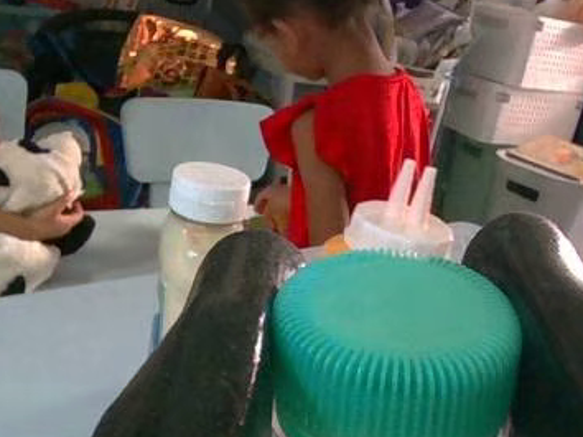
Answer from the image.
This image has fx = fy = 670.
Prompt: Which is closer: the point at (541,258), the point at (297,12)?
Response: The point at (541,258) sits closer.

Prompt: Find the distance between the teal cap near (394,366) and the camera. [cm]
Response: I'd say 7.0 cm.

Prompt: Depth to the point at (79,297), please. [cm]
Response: Estimated at 47.7 cm.

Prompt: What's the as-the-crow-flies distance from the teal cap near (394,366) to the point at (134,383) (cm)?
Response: 2.7 cm

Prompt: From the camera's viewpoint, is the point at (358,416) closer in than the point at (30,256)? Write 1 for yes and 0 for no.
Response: 1

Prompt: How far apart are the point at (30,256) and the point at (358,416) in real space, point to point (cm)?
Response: Around 94.9 cm, point to point.

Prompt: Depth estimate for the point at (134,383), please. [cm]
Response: 6.6 cm, roughly.

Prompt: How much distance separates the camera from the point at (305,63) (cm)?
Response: 90.0 cm from the camera.

